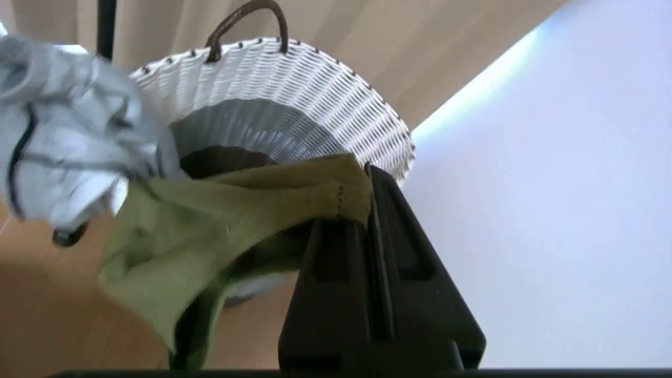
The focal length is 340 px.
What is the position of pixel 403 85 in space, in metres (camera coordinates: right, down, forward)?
(0.162, -0.258, 0.837)

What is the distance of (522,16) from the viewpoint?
2.163 ft

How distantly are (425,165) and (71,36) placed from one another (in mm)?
893

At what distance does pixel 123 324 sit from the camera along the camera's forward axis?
0.623 m

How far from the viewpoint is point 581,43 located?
24.20 inches

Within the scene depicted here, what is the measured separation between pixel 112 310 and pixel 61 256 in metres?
0.133

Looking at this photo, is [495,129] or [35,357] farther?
[495,129]

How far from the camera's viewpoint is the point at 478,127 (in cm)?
75.6

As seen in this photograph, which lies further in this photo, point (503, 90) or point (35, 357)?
point (503, 90)

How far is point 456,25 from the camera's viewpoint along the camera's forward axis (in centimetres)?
70.9

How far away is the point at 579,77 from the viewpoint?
0.620m

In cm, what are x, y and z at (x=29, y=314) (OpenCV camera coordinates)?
(-50.9, 20.3, 56.2)

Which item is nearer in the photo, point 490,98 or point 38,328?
point 38,328

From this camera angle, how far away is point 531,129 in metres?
0.661

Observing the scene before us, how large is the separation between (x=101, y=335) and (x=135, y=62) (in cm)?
63.5

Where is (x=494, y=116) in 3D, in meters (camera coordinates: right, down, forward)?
(0.332, -0.160, 0.729)

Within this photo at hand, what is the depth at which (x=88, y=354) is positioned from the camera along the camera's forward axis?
581 mm

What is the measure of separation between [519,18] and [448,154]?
30.2cm

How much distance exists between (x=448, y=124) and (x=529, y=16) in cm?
26.3

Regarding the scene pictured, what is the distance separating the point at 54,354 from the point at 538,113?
950mm

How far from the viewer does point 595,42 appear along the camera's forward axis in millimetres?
605
